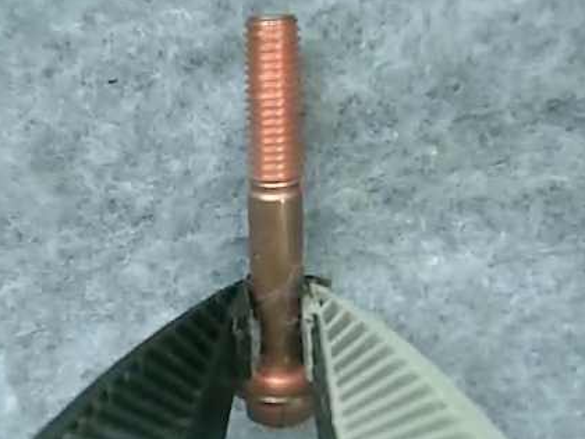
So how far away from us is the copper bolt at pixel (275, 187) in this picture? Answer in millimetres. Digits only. 110
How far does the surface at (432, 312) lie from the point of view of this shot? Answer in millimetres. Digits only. 128
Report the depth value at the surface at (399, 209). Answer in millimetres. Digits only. 122
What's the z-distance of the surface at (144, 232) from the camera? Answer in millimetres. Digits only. 130
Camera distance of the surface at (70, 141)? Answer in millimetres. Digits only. 126
